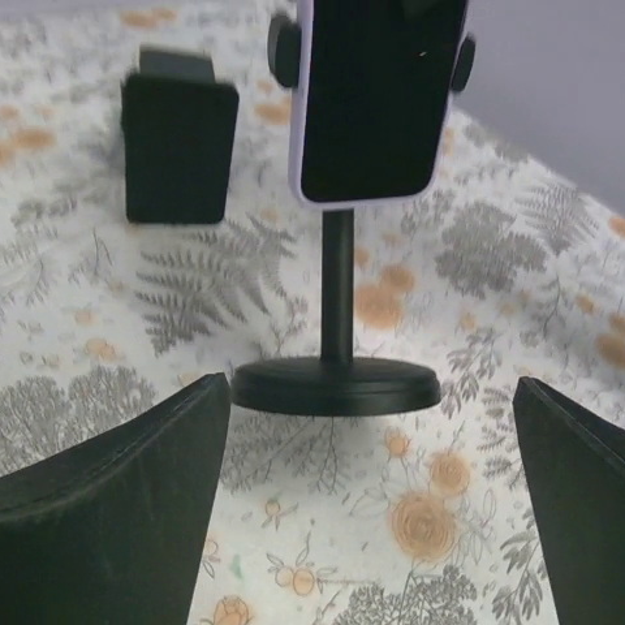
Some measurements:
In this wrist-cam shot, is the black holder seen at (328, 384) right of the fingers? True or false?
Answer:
False.
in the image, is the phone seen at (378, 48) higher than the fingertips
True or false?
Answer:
True.
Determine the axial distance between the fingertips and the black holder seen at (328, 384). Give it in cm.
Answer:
5.7 cm.
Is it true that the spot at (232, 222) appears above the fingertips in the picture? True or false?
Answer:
True.
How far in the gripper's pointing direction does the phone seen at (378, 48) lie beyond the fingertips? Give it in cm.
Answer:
15.0 cm.
